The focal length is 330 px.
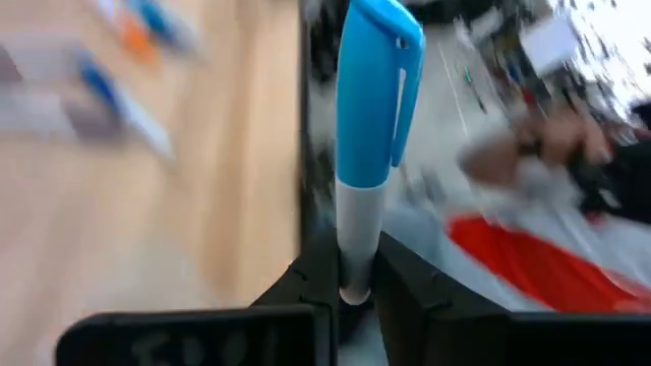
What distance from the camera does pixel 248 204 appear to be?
0.307 m

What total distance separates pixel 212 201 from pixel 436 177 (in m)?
0.680

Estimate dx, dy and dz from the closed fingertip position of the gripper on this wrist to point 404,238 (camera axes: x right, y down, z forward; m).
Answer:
(0.158, 0.097, 0.623)

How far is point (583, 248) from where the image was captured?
555 mm

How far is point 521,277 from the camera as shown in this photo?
0.600m

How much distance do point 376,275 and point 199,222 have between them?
21.2 centimetres

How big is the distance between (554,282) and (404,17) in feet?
2.133

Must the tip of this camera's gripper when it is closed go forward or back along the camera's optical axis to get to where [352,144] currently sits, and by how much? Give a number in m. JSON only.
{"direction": "back", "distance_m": 0.039}

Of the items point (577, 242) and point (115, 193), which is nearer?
point (115, 193)

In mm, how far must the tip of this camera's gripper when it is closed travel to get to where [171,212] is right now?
194

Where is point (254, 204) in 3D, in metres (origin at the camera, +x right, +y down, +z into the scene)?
(-0.070, 0.018, 0.312)

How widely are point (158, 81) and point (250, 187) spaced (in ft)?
0.406

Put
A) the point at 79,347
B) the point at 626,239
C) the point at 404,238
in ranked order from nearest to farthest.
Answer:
1. the point at 79,347
2. the point at 626,239
3. the point at 404,238

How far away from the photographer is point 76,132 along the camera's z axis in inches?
8.87

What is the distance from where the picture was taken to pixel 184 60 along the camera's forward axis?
320 millimetres

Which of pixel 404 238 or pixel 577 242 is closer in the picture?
pixel 577 242

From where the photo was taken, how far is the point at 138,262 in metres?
0.223

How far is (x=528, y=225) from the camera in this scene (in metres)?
0.652

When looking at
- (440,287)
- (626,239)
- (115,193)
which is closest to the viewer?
(440,287)

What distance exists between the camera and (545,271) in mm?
575

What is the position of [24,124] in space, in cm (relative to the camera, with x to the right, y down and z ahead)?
(-19.3, -3.9, 20.7)

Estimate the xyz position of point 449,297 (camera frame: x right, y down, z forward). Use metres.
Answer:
(0.023, 0.022, 0.064)

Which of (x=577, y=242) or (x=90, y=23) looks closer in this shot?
(x=90, y=23)

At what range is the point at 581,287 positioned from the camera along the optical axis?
0.526 meters

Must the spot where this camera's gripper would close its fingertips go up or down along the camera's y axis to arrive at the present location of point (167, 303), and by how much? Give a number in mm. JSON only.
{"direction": "down", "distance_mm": 62}

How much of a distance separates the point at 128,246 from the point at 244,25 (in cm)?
30.8
